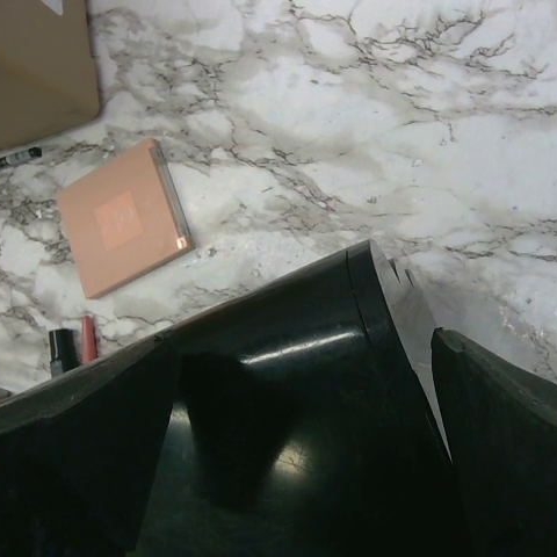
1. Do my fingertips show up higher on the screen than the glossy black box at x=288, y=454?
Yes.
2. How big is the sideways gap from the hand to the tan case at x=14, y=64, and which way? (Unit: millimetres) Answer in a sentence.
Centering the tool tip on the tan case at x=14, y=64 calls for a sideways translation of 208 mm to the left.
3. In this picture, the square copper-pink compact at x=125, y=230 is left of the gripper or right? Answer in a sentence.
Relative to the end effector, the square copper-pink compact at x=125, y=230 falls on the left.
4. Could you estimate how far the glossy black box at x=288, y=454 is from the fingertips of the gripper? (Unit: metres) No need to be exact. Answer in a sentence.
The distance from the fingertips to the glossy black box at x=288, y=454 is 0.04 m.
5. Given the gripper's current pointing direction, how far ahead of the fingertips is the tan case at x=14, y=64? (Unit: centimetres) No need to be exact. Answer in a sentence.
The fingertips would draw level with the tan case at x=14, y=64 after a forward move of 23 cm.
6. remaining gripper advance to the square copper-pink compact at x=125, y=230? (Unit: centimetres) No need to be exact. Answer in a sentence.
To be level with the square copper-pink compact at x=125, y=230, the gripper must still advance 19 cm.
